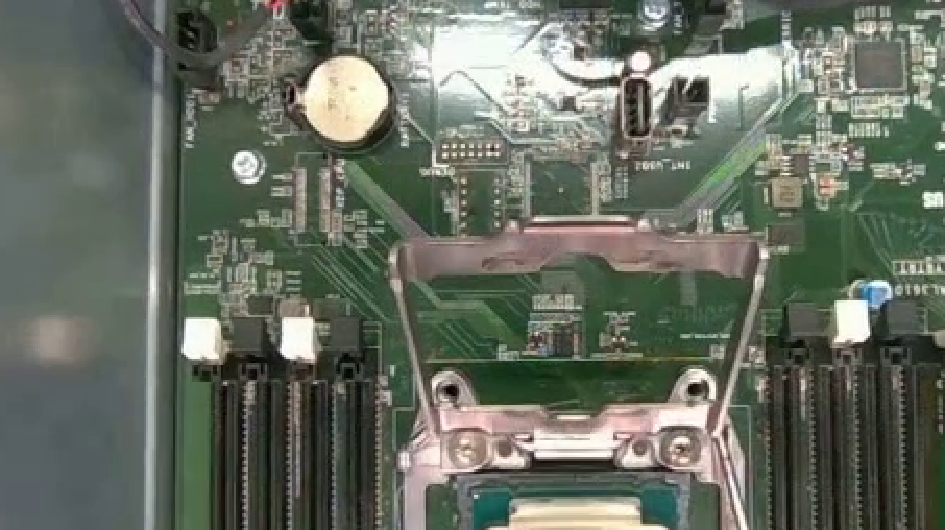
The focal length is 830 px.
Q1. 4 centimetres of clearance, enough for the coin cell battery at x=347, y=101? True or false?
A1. True

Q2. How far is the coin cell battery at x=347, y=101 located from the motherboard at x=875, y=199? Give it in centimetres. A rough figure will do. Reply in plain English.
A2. Measured point to point, the coin cell battery at x=347, y=101 and the motherboard at x=875, y=199 are 12 centimetres apart.

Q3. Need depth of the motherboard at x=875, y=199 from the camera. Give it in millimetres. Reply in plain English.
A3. The motherboard at x=875, y=199 is at a depth of 189 millimetres.

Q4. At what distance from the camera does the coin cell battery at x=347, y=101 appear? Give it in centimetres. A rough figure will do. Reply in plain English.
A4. The depth of the coin cell battery at x=347, y=101 is 19 centimetres.

